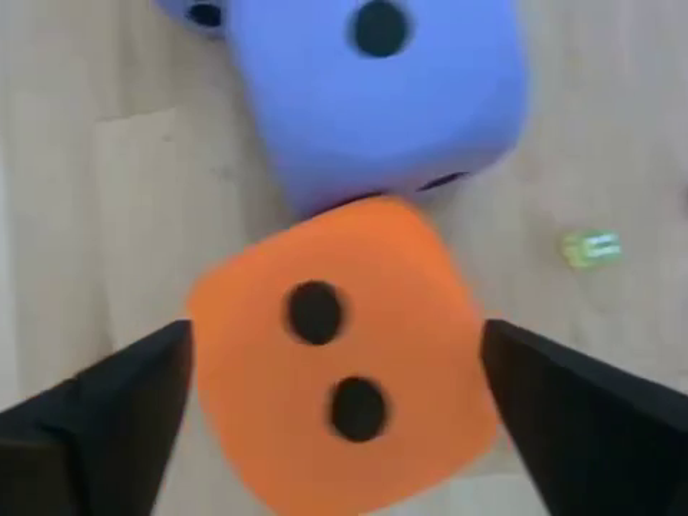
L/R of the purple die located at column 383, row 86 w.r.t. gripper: right
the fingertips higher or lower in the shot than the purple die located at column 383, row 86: lower
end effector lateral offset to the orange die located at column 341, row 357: right: 0.2 cm
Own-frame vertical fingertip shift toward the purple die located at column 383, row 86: up
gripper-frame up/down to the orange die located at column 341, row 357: down: 1.2 cm
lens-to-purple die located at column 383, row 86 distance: 12.9 cm
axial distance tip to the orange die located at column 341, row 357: 1.1 cm
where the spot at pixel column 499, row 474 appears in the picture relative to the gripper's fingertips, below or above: below
